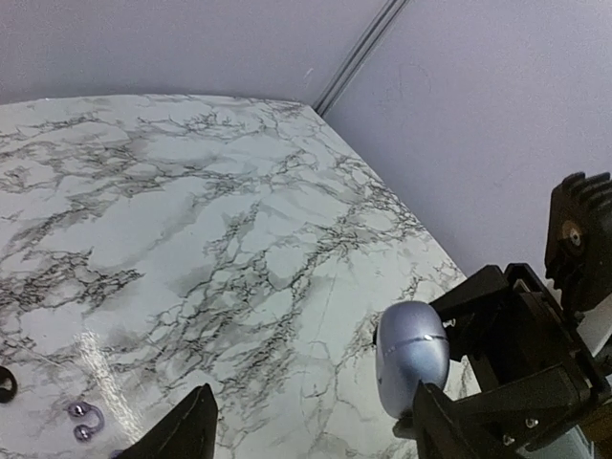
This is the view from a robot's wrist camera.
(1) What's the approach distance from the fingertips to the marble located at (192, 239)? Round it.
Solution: It's 0.24 m.
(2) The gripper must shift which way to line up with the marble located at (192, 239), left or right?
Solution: Looks like left.
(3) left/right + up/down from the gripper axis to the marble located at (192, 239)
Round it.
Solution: Move 0.13 m left and 0.06 m down.
